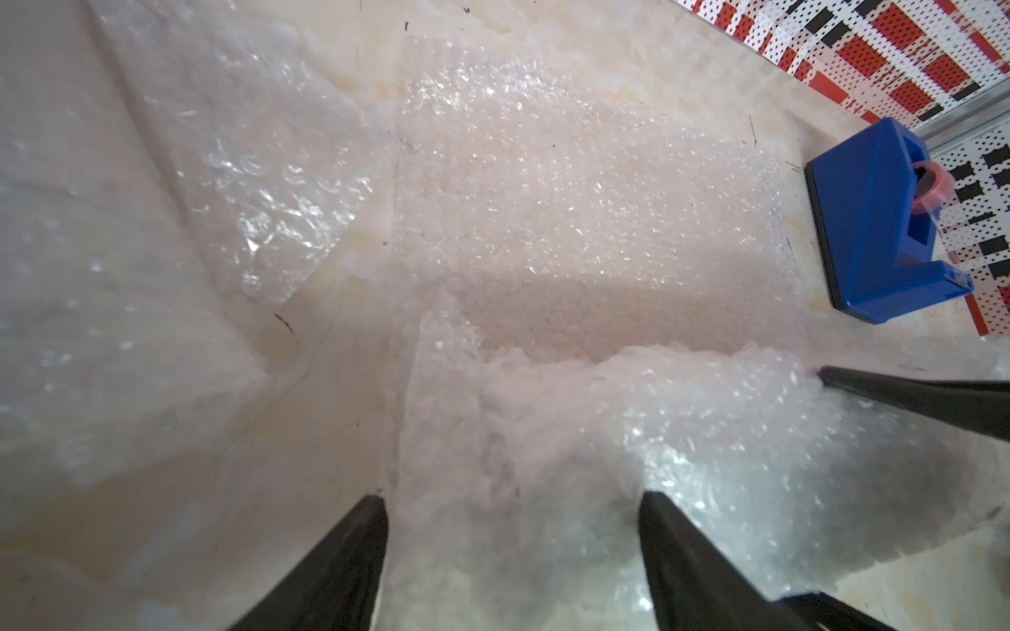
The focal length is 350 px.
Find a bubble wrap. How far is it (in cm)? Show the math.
Location: (271, 154)
Opposite edges: (159, 164), (330, 82)
Apparent span = √((330 - 159)² + (164 - 82)²) = 190 px
Physical span ≈ 5.6 cm
Distance from the camera = focal length · physical span / apparent span = 350 · 5.6 / 190 = 10.3 cm
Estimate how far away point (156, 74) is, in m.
0.098
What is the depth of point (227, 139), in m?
0.107
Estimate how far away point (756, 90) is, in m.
0.359
